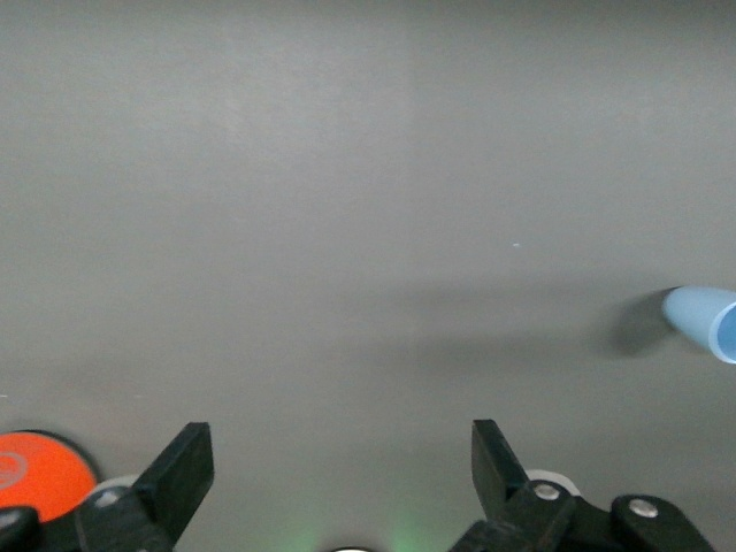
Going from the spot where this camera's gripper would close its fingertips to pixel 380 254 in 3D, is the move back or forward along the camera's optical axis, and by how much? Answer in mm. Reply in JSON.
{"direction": "forward", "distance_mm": 403}

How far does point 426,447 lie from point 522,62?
517mm

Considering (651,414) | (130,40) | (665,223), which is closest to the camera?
(130,40)

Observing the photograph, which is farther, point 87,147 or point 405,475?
point 405,475

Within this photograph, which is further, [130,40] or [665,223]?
[665,223]

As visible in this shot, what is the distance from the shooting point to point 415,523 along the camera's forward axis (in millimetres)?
663

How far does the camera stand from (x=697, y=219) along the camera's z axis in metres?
0.568

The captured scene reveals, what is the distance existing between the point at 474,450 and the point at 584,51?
538mm

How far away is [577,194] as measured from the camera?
0.557 meters

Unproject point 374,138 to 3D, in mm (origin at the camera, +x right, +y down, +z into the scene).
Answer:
(3, -171, 535)

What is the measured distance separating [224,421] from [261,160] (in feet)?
1.169

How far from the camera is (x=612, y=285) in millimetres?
586

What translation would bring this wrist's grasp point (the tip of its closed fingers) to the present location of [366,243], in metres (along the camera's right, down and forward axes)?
(0.004, -0.110, 0.399)

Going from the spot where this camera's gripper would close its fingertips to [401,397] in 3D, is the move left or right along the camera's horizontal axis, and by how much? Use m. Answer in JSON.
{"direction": "right", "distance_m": 0.052}

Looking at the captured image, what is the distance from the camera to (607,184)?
0.555 meters

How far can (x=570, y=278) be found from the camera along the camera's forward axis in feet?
1.909

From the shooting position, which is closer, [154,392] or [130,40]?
[130,40]

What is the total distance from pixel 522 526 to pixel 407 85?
1.684 ft

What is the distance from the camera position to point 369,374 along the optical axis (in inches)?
23.79

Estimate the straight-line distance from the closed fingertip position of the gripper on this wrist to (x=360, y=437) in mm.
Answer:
489

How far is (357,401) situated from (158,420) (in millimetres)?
277

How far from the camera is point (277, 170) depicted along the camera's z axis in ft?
1.772

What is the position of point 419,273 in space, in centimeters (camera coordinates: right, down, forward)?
(6.1, -1.0, 57.4)

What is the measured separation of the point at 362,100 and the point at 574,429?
1.742 ft

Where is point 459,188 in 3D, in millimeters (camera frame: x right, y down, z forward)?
(109, -115, 551)

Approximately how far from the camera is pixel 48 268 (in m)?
0.560

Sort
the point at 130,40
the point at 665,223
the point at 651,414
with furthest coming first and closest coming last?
the point at 651,414 > the point at 665,223 > the point at 130,40
